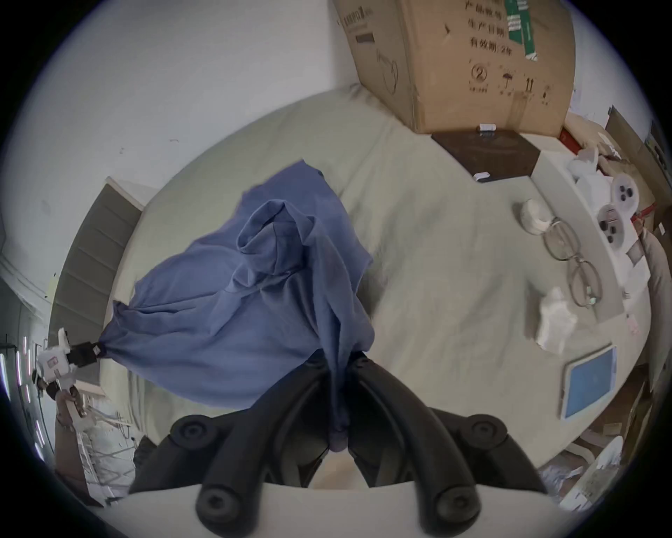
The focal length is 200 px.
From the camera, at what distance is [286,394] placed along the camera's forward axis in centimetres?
6.6

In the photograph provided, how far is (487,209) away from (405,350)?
222mm

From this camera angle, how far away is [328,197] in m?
0.281

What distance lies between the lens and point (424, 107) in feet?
0.907

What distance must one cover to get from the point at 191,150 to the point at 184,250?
0.782 meters

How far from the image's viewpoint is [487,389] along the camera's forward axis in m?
0.141

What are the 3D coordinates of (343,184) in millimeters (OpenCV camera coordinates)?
(13, -140, 310)

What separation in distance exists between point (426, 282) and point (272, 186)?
0.298 metres

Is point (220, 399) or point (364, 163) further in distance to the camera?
point (364, 163)

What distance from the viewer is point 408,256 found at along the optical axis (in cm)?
22.7

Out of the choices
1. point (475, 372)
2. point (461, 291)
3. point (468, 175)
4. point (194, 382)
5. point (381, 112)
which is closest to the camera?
point (475, 372)

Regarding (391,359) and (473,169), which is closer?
(391,359)

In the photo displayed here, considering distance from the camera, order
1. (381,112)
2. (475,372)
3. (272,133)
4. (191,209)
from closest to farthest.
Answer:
(475,372) < (381,112) < (191,209) < (272,133)

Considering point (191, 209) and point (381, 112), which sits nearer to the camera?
point (381, 112)

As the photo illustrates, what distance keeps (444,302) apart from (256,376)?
235 mm

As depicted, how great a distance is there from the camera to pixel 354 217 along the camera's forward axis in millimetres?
274

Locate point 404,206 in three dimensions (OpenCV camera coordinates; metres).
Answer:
(0.096, -0.088, 0.259)

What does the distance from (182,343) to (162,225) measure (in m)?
0.553

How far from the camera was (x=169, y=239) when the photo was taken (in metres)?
0.449

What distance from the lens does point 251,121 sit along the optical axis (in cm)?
70.8

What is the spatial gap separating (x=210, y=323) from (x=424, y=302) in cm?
28.5

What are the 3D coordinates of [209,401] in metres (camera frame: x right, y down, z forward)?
(-0.176, 0.185, 0.199)

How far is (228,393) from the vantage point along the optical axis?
7.96 inches
